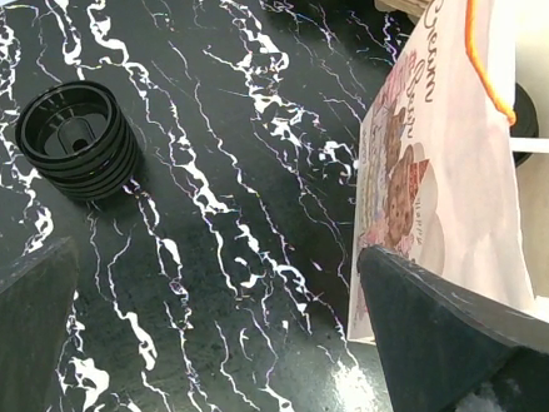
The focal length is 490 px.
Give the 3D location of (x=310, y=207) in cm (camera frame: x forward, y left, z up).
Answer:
(46.7, -3.3, -0.1)

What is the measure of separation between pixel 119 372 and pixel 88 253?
0.11 metres

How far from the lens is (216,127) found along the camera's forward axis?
0.48 metres

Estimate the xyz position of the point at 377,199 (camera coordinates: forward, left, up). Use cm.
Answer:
(38.4, -7.8, 0.5)

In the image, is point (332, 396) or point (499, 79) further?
point (332, 396)

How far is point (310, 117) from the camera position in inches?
19.47

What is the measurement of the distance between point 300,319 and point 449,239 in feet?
0.74

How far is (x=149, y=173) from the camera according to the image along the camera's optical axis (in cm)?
46.6

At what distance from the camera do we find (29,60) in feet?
1.62

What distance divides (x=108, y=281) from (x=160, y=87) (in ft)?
0.67

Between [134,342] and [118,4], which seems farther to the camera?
[118,4]

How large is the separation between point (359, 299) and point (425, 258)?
0.519 feet

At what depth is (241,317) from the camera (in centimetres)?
43.2

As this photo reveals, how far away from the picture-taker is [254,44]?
1.691 feet

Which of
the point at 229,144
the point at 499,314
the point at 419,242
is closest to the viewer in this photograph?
the point at 499,314

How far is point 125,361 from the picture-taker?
1.359 feet

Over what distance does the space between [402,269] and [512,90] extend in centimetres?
12.3

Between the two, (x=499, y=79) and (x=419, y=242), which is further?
(x=419, y=242)

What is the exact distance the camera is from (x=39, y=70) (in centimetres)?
49.0

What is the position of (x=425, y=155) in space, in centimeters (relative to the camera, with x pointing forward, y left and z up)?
(27.6, -8.3, 2.8)

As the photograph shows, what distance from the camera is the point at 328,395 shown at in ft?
1.38

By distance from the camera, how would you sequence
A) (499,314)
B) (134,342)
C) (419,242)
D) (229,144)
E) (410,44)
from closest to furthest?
(499,314) → (419,242) → (410,44) → (134,342) → (229,144)

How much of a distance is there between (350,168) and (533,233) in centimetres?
16.4
